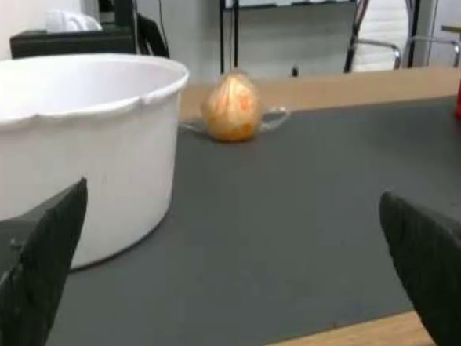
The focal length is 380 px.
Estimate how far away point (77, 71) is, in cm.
41.4
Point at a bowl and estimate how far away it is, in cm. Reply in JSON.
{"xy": [39, 132], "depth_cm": 22.3}
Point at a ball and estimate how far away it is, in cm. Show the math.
Position in the image: (232, 107)
Edges: (202, 112), (260, 102)
Span in the image = √((260 − 202)² + (112 − 102)²) = 59 px
Real span ≈ 7.5 cm
Depth = focal length × real span / span in the image = 380 × 7.5 / 59 = 48.3 cm
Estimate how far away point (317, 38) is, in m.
3.219
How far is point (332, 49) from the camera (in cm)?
327.4
